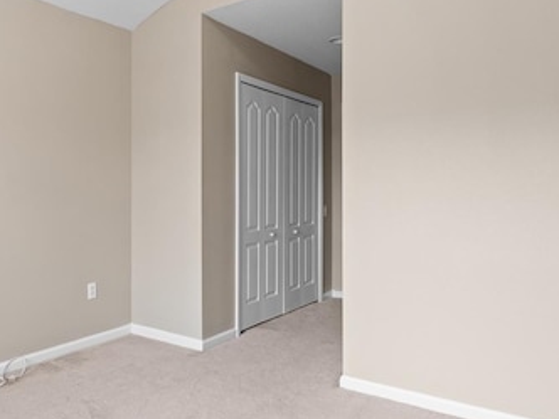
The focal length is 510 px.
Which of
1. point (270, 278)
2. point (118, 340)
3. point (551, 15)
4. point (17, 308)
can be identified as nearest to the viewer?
point (551, 15)

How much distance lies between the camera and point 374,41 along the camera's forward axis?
3.02 m

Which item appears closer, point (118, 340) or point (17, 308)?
point (17, 308)

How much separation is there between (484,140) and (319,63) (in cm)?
261

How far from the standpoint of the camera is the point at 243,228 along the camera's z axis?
164 inches

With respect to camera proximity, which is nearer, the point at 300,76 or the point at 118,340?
the point at 118,340

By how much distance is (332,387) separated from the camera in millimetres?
3168

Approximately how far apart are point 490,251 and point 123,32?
2.97 meters

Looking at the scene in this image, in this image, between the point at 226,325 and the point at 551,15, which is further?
the point at 226,325

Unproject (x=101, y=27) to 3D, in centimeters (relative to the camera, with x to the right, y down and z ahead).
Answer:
(-134, -138, 366)

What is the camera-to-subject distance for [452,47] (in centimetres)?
284

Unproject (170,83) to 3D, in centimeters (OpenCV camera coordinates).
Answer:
(-83, -96, 378)

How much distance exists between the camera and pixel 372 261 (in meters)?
3.07

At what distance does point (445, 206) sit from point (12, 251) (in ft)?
8.51

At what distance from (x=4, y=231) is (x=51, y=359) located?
37.7 inches

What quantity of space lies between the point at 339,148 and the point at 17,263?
3647mm

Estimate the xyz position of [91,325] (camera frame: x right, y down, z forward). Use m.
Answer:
(-1.41, 0.87, 3.69)

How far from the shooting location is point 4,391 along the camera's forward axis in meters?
2.78

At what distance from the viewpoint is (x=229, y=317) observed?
4.05m

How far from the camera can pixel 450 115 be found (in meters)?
2.86

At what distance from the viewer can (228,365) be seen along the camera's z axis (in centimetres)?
343

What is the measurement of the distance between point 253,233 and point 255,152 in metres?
0.67

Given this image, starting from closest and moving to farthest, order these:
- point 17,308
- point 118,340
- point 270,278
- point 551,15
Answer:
point 551,15, point 17,308, point 118,340, point 270,278
